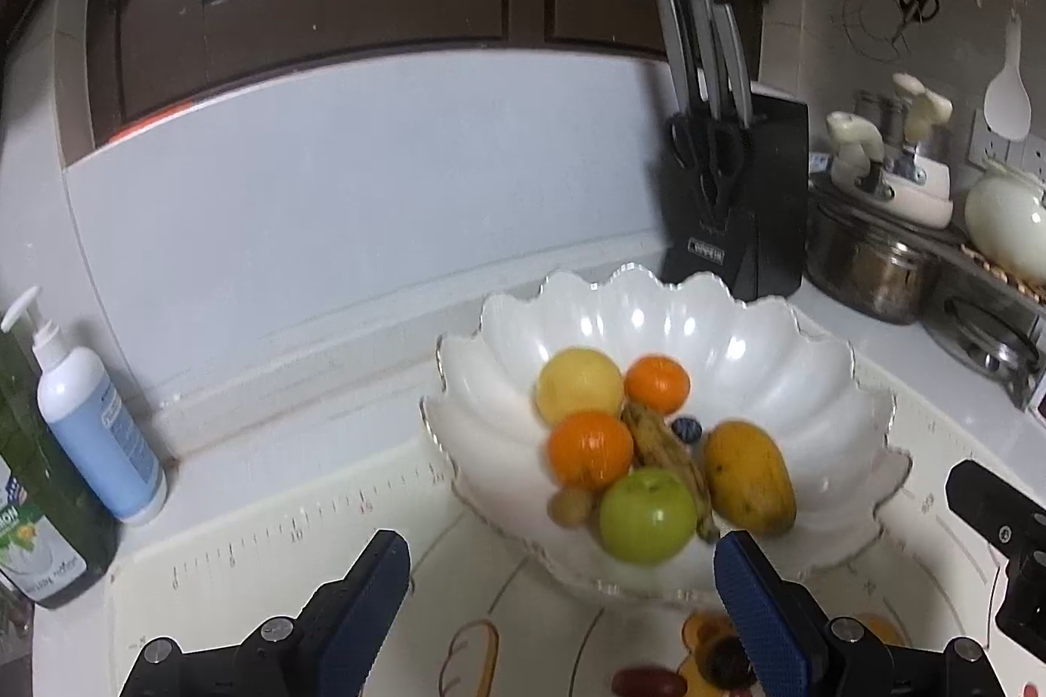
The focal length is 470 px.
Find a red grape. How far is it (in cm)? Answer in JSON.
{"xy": [648, 686], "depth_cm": 17.9}
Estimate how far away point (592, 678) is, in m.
0.192
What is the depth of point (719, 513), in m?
0.248
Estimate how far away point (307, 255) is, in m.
0.290
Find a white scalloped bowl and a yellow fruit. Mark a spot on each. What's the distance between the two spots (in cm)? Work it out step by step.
White scalloped bowl: at (817, 383), depth ≈ 30.1 cm
Yellow fruit: at (579, 383), depth ≈ 27.1 cm
Difference in the image plane ≈ 17.5 cm
Depth difference = 30.1 - 27.1 = 3.0 cm
Distance = sqrt(difference in the image plane^2 + depth difference^2) = sqrt(17.5^2 + 3.0^2) = 17.8 cm
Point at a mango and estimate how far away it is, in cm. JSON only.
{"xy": [749, 477], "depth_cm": 23.6}
